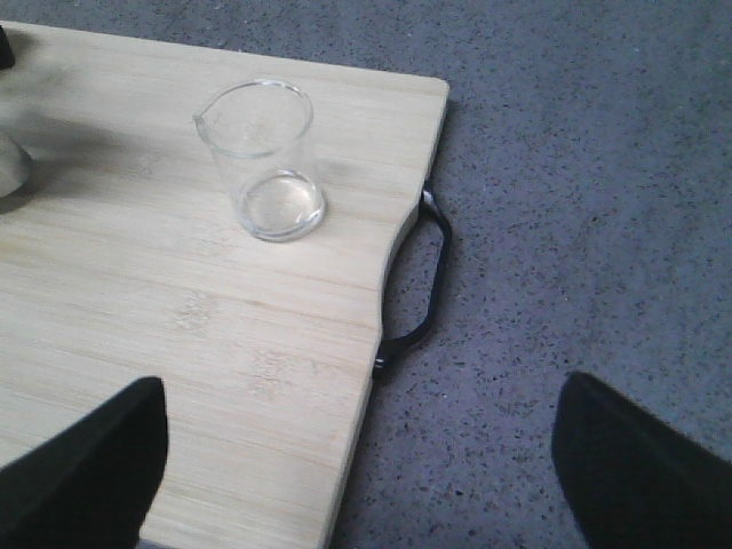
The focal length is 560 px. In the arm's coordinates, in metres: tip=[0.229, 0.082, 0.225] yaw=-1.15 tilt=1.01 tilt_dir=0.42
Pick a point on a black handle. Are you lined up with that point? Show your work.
Black handle: at (395, 348)
Where the gripper would land, going straight down: (381, 534)
Offset right in the picture ≈ 0.009 m
Offset up in the picture ≈ 0.069 m
Picture right, in the arm's axes = (cos(yaw), sin(yaw)) = (cos(-1.15), sin(-1.15)) = (0.408, -0.913)
Picture up, in the arm's axes = (-sin(yaw), cos(yaw)) = (0.913, 0.408)
Move = offset right * picture right + offset up * picture up = 0.009 * (0.408, -0.913) + 0.069 * (0.913, 0.408) = (0.067, 0.020) m
Goal = tip + move = (0.229, 0.082) + (0.067, 0.020) = (0.296, 0.102) m
Length of the move = sqrt(0.067^2 + 0.020^2) = 0.070 m
Lined up (within 0.02 m)? 0.070 >= 0.02, so no
